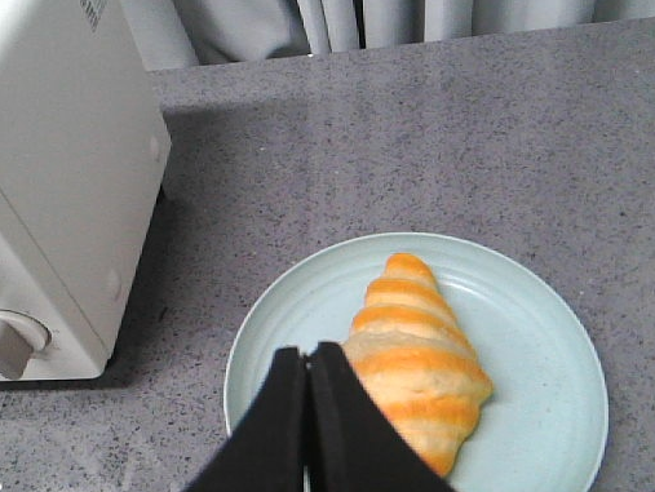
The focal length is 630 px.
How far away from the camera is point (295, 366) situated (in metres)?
0.103

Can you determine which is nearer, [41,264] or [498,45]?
[41,264]

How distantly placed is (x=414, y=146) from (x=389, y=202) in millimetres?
64

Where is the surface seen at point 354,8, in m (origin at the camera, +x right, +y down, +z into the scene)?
(0.026, -0.224, 0.590)

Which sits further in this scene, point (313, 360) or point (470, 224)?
point (470, 224)

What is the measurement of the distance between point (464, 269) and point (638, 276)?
106mm

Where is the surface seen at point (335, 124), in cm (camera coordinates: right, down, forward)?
(0.7, -10.3, 53.1)

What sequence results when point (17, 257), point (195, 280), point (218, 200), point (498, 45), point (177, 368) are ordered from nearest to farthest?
point (17, 257) < point (177, 368) < point (195, 280) < point (218, 200) < point (498, 45)

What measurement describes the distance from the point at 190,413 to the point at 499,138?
0.306 meters

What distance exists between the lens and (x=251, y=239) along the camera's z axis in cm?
45.5

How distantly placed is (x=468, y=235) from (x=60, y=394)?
0.921 ft

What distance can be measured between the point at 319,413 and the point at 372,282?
293mm

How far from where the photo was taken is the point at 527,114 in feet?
1.677

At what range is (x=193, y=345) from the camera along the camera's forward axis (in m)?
0.401

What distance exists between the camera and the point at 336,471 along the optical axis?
2.95 inches

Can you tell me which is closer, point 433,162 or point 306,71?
point 433,162

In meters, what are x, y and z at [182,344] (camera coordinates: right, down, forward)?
(-0.092, 0.062, 0.402)

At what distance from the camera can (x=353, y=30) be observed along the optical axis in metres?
0.599

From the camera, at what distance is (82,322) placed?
33.2cm

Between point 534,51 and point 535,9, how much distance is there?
4.8cm

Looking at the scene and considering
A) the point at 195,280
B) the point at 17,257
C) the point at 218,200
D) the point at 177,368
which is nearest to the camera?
the point at 17,257

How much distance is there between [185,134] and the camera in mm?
545

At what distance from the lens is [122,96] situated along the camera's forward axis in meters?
0.390
